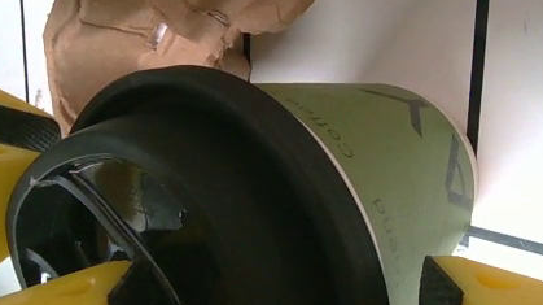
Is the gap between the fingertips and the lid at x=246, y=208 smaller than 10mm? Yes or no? no
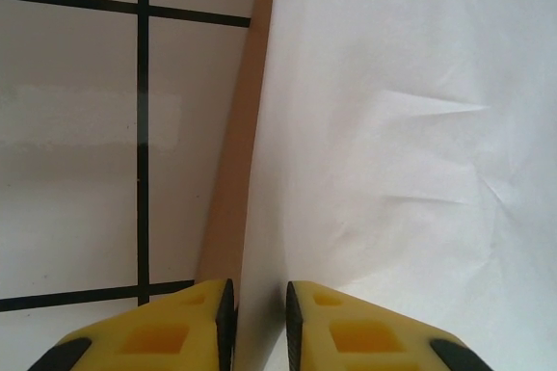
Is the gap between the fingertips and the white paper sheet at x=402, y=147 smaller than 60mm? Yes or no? no
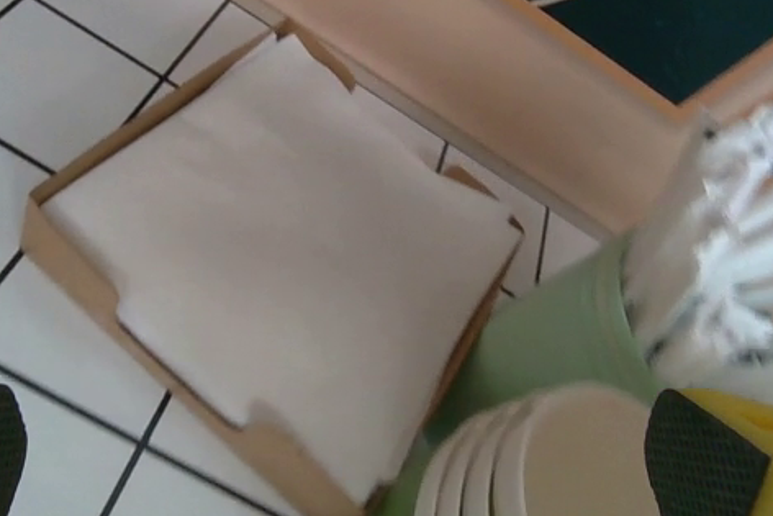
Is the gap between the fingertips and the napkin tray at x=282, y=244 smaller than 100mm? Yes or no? no
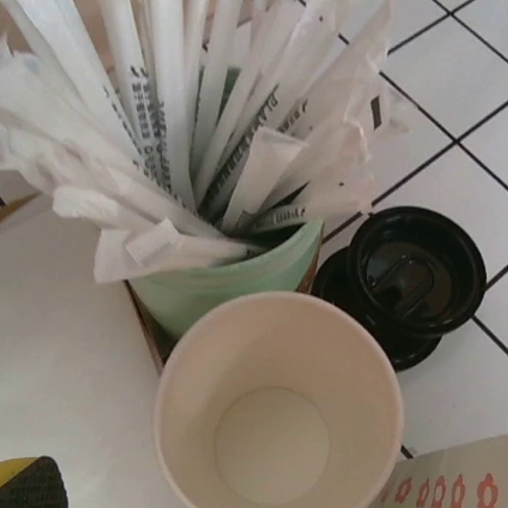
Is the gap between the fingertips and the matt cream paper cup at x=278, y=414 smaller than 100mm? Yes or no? no
